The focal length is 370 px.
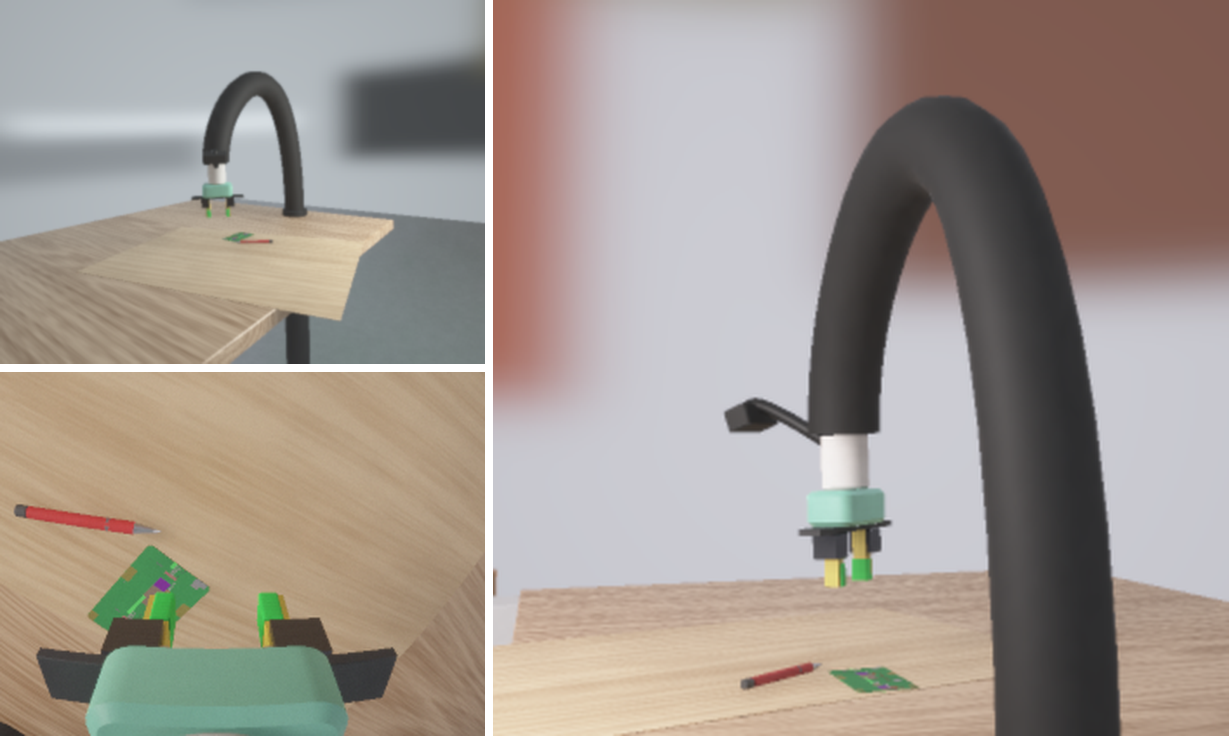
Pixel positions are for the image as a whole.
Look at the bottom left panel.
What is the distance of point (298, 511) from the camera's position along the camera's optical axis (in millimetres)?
237

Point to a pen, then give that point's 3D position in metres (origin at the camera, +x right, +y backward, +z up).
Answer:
(82, 520), at (-0.102, -0.221, 0.019)

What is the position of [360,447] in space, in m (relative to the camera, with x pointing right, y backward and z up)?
(0.076, -0.219, 0.065)

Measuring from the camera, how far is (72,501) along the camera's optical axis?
0.731ft

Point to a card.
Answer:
(147,581)

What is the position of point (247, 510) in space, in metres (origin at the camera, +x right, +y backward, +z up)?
(0.003, -0.234, 0.028)

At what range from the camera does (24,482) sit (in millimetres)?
214

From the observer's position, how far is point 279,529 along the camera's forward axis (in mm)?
242

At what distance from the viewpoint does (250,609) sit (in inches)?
10.72

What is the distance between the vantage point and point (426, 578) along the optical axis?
0.27 metres

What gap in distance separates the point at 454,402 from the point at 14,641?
0.40 metres

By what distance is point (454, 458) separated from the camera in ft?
0.74

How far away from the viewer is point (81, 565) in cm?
24.6
